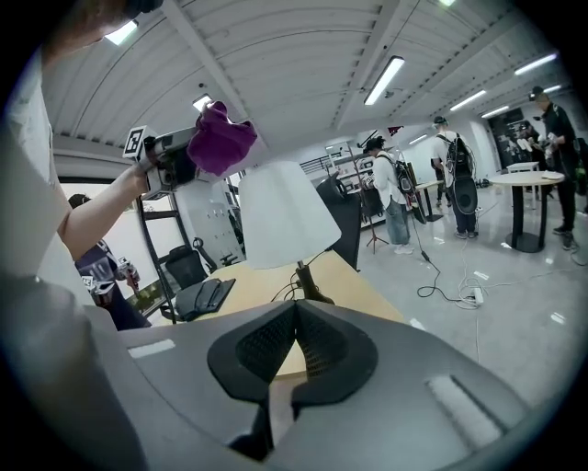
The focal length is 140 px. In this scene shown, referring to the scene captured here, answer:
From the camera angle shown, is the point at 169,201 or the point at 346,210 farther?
the point at 169,201

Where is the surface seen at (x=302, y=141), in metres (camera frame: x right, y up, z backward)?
(0.184, 2.418, -3.281)

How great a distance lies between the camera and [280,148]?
335.1 centimetres

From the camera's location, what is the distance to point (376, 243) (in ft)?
7.368

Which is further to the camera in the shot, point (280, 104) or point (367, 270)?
point (280, 104)

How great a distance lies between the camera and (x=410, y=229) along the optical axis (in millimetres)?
2158

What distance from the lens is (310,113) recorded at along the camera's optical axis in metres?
2.453

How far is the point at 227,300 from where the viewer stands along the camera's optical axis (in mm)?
536

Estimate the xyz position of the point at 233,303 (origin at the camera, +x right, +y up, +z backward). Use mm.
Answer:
(-250, -284, -501)

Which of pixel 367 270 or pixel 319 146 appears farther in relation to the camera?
pixel 319 146

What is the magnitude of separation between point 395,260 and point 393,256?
0.137 metres

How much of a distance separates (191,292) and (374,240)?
234.1 centimetres

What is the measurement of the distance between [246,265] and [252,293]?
451 mm

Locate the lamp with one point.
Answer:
[276,216]

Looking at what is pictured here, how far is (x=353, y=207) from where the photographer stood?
0.538 metres

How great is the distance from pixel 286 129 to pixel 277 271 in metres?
3.410

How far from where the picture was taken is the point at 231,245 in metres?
3.330

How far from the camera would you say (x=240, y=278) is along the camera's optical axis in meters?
0.750
